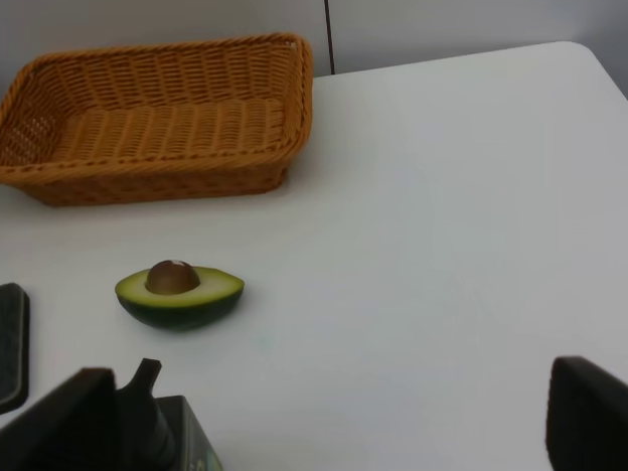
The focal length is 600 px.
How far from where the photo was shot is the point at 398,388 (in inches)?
16.07

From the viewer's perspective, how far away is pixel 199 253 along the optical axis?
51.3 centimetres

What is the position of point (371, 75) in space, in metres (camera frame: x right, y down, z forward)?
(0.063, -0.175, 0.668)

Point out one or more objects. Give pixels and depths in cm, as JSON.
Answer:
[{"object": "orange-tan basket", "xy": [144, 180], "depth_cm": 51.8}]

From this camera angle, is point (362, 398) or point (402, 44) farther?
point (402, 44)

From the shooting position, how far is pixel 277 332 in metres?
0.45

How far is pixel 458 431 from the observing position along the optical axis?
38.4 centimetres

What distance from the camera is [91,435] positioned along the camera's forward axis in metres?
0.11

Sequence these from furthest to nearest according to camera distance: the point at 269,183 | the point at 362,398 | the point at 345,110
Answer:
the point at 345,110 > the point at 269,183 > the point at 362,398

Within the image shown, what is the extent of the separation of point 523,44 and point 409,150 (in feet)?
0.71

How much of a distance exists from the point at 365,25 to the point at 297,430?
44.4cm

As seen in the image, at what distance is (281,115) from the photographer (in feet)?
2.04

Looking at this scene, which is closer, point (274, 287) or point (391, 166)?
point (274, 287)

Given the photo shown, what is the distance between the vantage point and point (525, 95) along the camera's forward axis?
24.20 inches

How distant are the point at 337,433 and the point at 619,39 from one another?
1.797ft

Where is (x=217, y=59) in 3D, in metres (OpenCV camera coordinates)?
(-0.097, -0.177, 0.615)

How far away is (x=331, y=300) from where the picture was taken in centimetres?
46.5

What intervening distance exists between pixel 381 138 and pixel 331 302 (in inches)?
7.96
